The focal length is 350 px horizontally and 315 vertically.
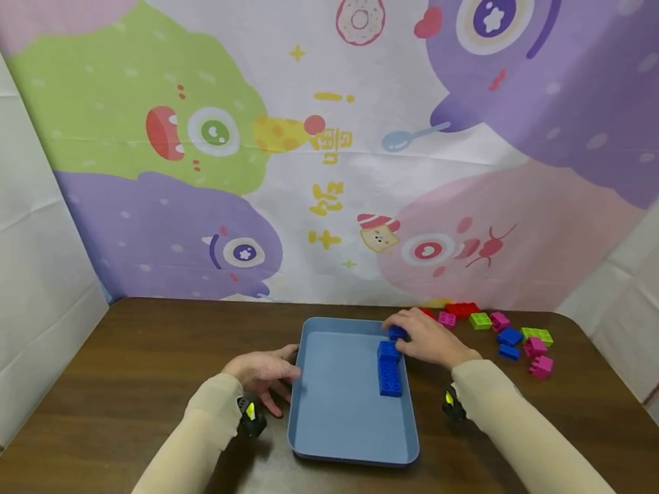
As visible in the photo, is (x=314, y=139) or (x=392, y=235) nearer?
(x=314, y=139)

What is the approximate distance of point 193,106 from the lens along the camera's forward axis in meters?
0.477

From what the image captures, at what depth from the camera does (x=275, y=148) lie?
497 mm

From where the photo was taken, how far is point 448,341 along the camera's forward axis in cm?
55.5

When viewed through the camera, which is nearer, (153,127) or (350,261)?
(153,127)

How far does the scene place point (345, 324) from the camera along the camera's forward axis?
687 mm

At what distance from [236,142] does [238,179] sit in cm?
6.7

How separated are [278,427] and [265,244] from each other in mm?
342

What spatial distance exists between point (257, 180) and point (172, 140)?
0.462 feet

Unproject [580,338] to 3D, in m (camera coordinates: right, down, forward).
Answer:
(0.500, 0.204, 0.727)

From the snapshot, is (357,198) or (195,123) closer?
(195,123)

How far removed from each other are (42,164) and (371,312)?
67.1 cm

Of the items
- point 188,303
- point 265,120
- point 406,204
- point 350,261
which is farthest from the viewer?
point 188,303

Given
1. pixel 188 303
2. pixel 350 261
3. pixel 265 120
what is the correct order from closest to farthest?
pixel 265 120 < pixel 350 261 < pixel 188 303

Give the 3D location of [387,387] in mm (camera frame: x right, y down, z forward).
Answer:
(97, 262, 588)

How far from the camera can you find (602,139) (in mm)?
513

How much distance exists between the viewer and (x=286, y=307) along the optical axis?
780 millimetres

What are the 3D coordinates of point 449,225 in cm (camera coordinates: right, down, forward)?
(19.6, -4.0, 58.4)

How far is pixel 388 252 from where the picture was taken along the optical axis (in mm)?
632

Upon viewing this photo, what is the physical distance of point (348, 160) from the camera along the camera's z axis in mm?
524

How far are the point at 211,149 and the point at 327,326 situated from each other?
414 mm

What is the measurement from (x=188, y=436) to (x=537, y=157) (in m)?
0.603

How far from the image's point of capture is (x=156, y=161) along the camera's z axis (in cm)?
53.0
